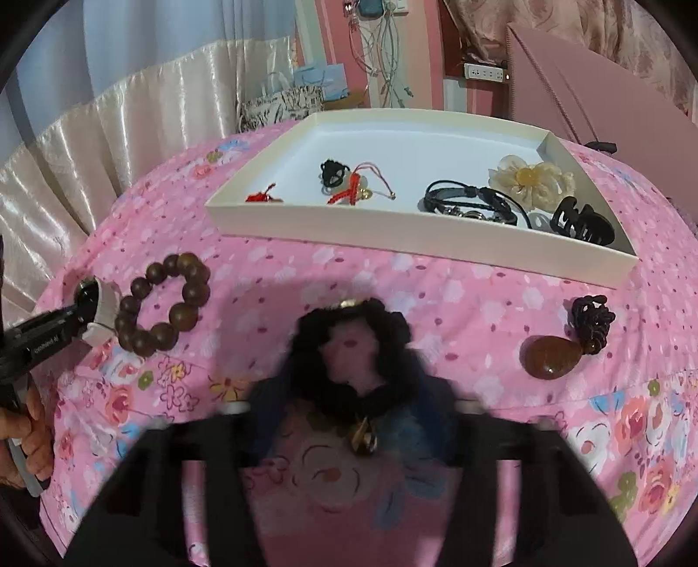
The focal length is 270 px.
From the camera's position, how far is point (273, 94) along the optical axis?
0.573m

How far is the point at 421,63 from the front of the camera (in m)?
0.698

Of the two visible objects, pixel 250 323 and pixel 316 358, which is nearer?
pixel 316 358

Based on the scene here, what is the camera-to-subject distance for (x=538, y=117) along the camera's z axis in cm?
60.3

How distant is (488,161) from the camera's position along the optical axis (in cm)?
24.1

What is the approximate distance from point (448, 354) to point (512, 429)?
6.1 centimetres

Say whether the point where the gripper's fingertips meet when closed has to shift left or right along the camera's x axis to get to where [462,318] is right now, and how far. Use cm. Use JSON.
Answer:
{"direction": "right", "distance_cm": 5.8}

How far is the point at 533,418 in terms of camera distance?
0.091 meters

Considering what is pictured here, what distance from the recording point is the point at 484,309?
0.134 m

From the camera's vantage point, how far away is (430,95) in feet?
2.579

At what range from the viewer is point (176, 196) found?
28.6 centimetres

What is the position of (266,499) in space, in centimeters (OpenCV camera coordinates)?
(-3.6, 9.1, 8.4)

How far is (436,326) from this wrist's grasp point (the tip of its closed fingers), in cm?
4.6

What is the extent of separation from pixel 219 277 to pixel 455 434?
0.176 meters

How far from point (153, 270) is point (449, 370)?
0.741 feet

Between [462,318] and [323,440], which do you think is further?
[462,318]

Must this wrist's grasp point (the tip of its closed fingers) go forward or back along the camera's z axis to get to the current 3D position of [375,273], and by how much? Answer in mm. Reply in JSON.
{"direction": "forward", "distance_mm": 32}

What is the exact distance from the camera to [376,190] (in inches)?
8.66

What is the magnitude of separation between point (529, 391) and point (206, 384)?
16.6 centimetres

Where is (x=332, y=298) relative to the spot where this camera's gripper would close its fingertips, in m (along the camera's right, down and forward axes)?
(-0.011, -0.030, 0.024)

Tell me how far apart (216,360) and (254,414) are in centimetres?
7.8

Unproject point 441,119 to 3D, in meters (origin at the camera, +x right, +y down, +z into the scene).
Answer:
(0.117, -0.213, 0.282)

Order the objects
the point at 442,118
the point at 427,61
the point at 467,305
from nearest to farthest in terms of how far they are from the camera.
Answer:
the point at 467,305
the point at 442,118
the point at 427,61

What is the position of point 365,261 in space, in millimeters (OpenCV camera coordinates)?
(9, -16, 168)

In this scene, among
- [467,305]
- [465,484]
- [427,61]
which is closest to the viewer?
[465,484]

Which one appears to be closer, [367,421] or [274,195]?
[367,421]

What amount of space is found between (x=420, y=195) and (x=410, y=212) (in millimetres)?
74
